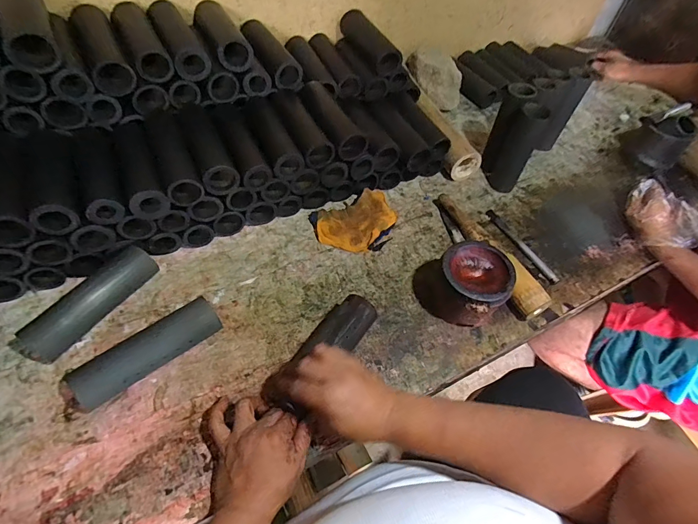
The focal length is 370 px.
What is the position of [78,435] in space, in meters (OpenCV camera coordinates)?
(-0.327, 0.210, 0.465)

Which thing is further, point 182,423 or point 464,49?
point 464,49

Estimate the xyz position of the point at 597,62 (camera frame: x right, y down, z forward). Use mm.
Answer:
(669, -537, 973)

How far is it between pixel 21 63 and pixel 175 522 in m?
0.614

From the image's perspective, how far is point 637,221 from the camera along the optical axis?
0.719m

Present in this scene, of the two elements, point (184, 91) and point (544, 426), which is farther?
point (184, 91)

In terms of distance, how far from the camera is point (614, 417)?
0.975 m

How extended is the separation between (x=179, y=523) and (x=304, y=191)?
0.504 meters

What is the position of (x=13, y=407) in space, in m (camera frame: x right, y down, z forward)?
(-0.420, 0.183, 0.484)

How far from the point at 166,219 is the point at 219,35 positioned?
0.320 meters

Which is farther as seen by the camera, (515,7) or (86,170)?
(515,7)

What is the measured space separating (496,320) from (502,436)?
10.81 inches

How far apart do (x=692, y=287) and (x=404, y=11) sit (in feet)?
2.751

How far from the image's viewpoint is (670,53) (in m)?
1.150

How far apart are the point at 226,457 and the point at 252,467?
3.9cm

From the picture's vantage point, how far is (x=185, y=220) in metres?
0.606

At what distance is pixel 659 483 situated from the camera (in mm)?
258

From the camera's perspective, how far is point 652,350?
0.649m

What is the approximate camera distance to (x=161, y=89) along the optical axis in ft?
2.013

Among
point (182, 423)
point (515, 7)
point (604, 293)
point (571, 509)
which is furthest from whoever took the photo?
point (515, 7)

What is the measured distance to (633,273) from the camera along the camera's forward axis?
68.2 cm

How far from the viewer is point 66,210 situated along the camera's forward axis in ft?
1.695

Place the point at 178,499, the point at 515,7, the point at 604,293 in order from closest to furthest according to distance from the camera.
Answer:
1. the point at 178,499
2. the point at 604,293
3. the point at 515,7
